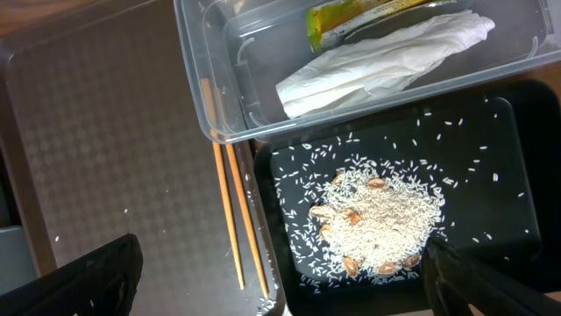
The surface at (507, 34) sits two hundred sixty-nine millimetres from the camera.
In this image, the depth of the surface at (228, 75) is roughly two hundred ninety-one millimetres.
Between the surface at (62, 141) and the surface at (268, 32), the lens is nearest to the surface at (268, 32).
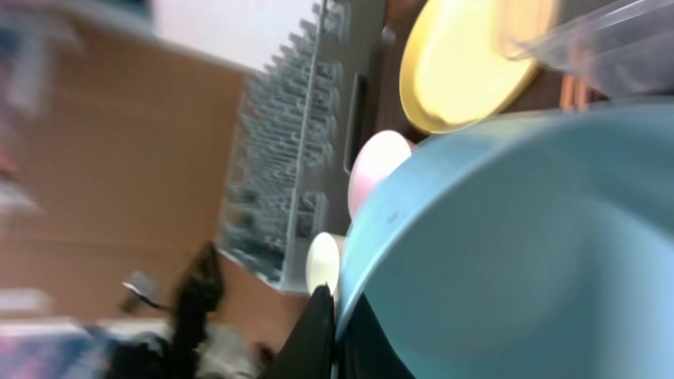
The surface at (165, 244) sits nine hundred eighty-six millimetres from the camera.
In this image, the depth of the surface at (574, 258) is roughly one hundred twenty-nine millimetres.
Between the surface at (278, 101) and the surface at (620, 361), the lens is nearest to the surface at (620, 361).
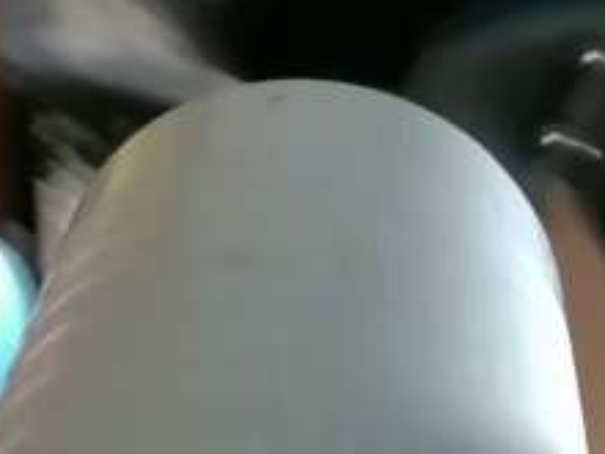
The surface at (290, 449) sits sixty-nine millimetres from the camera.
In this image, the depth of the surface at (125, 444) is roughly seventy-one millimetres.
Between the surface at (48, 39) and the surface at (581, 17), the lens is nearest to the surface at (581, 17).
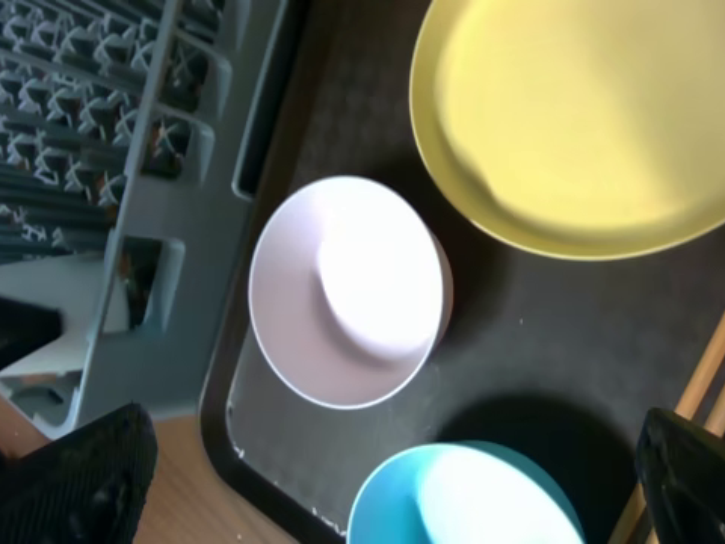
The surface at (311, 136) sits three hundred twenty-seven millimetres from the camera.
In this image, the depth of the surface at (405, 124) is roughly two hundred ninety-one millimetres.
